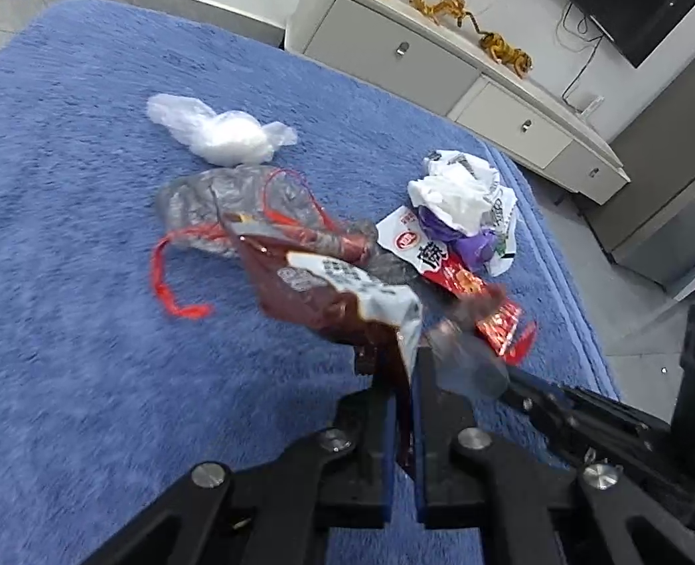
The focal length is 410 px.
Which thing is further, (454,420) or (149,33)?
(149,33)

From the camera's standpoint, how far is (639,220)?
5.567 ft

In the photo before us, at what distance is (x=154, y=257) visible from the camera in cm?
19.7

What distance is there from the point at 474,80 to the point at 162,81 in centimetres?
126.7

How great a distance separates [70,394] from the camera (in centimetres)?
14.0

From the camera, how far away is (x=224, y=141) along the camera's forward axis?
0.764 feet

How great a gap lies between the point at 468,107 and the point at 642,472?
145.5 centimetres

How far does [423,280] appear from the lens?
27.6 cm

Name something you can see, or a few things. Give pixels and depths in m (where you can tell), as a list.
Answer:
- red drawstring [202,232]: 0.198 m
- blue carpet [12,336]
- white label [373,289]
- small clear bag [218,131]
- white TV cabinet [444,71]: 1.212 m

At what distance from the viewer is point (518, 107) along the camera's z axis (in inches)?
53.45

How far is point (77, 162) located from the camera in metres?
0.20

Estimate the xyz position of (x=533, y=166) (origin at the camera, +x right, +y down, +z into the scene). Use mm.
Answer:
(828, -516, 1640)

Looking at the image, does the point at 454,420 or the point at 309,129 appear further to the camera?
the point at 309,129

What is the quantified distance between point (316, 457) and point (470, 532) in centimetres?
16.9

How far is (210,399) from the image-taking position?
0.17m

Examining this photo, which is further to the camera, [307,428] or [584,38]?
[584,38]

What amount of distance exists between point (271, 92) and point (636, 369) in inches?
69.64

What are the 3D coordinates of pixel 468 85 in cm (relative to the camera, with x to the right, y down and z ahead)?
(41.2, -69.1, 126.9)
